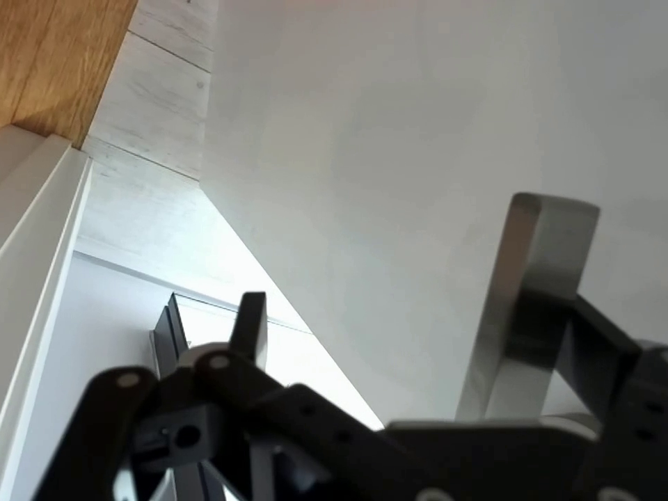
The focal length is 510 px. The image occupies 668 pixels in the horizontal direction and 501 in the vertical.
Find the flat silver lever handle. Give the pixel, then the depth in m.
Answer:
(548, 267), 0.149 m

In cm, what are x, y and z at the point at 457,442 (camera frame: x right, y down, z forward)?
(2.2, 3.5, 9.3)

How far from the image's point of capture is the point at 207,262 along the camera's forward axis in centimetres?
113.1

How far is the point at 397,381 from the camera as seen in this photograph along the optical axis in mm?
380

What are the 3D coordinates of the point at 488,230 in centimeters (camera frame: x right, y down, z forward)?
(8.7, -1.1, 29.6)

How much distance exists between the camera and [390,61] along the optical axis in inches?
15.41

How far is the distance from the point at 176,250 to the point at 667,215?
100.9 centimetres

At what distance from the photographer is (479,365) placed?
16.8 centimetres

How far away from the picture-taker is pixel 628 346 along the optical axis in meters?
0.127

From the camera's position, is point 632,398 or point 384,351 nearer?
point 632,398

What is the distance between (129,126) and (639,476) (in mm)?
1052

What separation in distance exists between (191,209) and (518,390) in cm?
99.9

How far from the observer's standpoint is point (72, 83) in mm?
936

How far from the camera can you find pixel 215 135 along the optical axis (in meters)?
0.951

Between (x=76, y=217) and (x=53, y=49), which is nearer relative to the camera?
(x=76, y=217)

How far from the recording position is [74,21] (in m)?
0.906

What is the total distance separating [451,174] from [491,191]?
38 mm

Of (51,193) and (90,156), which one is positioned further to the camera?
(90,156)
